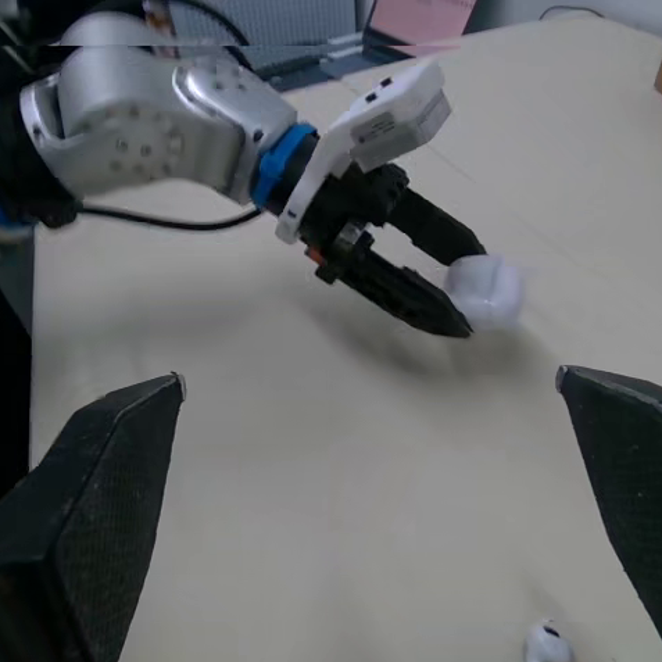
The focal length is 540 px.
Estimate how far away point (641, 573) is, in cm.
7.7
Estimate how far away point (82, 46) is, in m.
0.25
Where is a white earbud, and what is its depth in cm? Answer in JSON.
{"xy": [544, 634], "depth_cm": 20.8}
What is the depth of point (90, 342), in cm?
37.7
